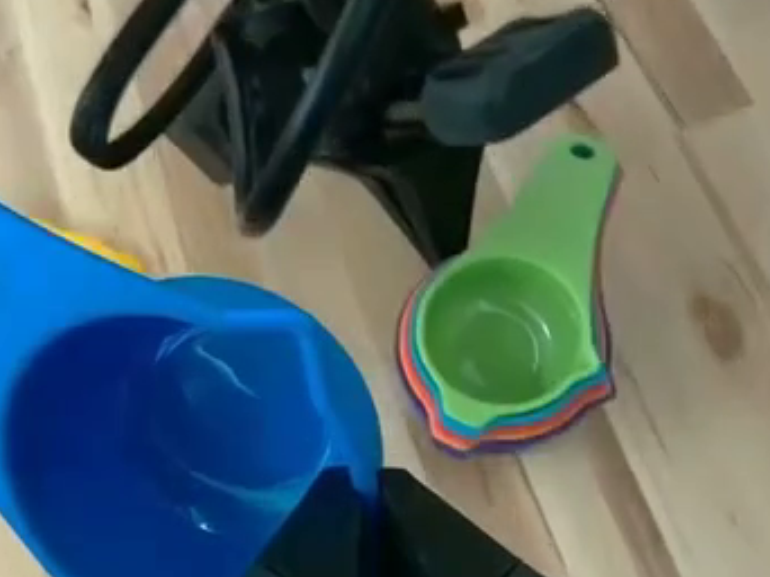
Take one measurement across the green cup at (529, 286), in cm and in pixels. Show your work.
Physical size ≈ 6.5 cm
Endpoints: (480, 241), (598, 349)
Size in the image = √((598 - 480)² + (349 - 241)²) = 160 px
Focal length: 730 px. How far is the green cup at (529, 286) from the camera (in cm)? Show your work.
Depth = focal length × physical size / size in the image = 730 × 6.5 / 160 = 29.7 cm
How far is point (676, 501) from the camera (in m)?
0.322
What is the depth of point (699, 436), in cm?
32.8
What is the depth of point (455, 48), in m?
0.264
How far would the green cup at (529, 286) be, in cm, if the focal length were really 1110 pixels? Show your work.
Depth = focal length × physical size / size in the image = 1110 × 6.5 / 160 = 45.1 cm
